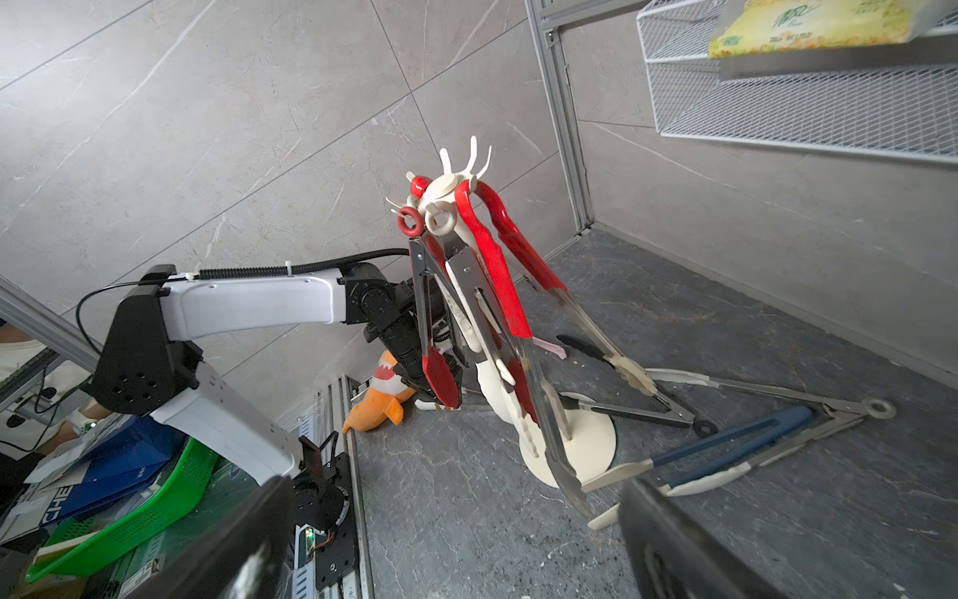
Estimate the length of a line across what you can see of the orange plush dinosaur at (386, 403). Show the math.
Physical span ≈ 8.3 cm
Endpoints: (366, 392), (403, 413)
Span in pixels = √((403 - 366)² + (413 - 392)²) = 43 px
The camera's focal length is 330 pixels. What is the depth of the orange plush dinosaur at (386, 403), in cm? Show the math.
Distance from the camera = focal length × physical span / span in pixels = 330 × 8.3 / 43 = 63.7 cm
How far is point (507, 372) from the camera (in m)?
0.29
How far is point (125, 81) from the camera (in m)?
0.49
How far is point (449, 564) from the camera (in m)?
0.46
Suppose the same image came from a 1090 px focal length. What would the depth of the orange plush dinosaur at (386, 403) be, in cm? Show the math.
Distance from the camera = focal length × physical span / span in pixels = 1090 × 8.3 / 43 = 210.4 cm
